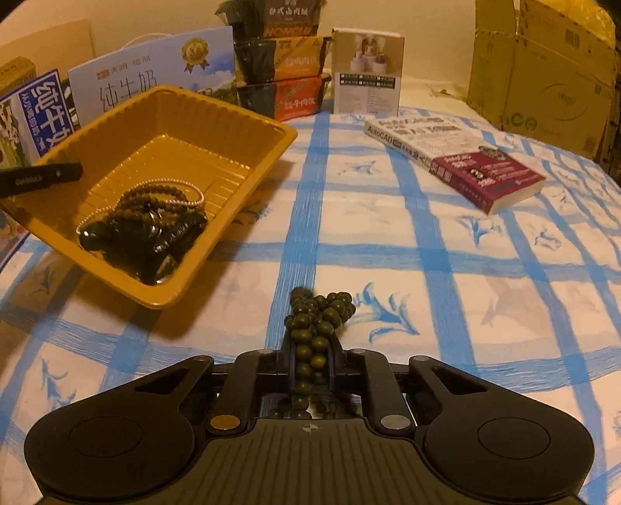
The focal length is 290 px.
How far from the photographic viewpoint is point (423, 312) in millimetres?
199

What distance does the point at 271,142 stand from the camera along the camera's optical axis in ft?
1.071

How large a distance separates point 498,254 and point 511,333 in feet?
0.303

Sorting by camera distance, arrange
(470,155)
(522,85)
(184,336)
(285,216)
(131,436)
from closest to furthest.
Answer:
1. (131,436)
2. (184,336)
3. (285,216)
4. (470,155)
5. (522,85)

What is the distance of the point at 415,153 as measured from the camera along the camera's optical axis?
0.366 m

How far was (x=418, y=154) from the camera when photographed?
362 mm

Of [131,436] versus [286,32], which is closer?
[131,436]

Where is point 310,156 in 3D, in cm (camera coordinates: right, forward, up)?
(0.1, 37.8, 15.3)

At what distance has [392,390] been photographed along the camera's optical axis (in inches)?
2.76

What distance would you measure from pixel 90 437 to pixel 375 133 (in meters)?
0.485

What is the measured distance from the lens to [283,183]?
0.327 meters

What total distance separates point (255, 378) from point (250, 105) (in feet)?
1.695

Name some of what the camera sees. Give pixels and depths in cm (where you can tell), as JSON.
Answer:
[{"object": "loose bead string", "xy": [316, 322]}, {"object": "brown bead bracelet", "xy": [155, 197]}, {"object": "thin silver chain", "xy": [201, 195]}, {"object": "yellow tray", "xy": [268, 128], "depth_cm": 31.9}, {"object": "blue-checked tablecloth", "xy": [446, 249], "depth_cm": 24.6}]

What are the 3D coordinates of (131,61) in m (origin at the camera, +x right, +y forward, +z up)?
(-0.256, 0.278, 0.297)

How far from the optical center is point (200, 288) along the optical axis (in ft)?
0.719

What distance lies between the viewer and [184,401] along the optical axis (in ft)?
0.207

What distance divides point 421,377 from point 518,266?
0.232 m

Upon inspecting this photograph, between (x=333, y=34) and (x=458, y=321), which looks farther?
(x=333, y=34)
